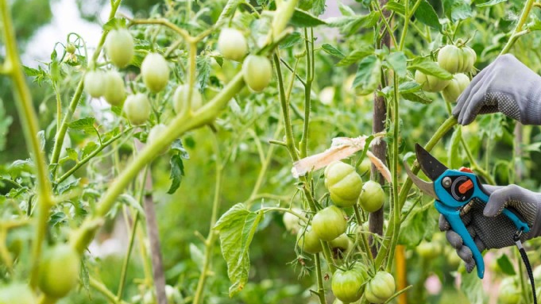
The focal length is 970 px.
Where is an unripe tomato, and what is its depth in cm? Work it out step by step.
Location: (59, 271)
Endpoints: (52, 297), (67, 244)
Apparent size = sqrt((67 - 52)^2 + (297 - 244)^2) = 55 px
True size: about 5.0 cm
Distance = focal length * true size / apparent size = 970 * 5.0 / 55 = 88.2 cm
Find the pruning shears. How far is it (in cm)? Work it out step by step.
Location: (456, 198)
Endpoints: (415, 145), (518, 234)
Apparent size = sqrt((518 - 415)^2 + (234 - 145)^2) = 136 px
True size: about 18.7 cm
Distance = focal length * true size / apparent size = 970 * 18.7 / 136 = 133.4 cm
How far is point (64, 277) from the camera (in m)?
0.900
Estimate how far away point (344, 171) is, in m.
1.183
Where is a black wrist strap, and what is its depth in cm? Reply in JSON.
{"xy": [533, 293], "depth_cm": 137.6}
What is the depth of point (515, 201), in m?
1.412
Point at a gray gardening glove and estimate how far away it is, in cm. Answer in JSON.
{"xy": [500, 225], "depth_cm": 142.5}
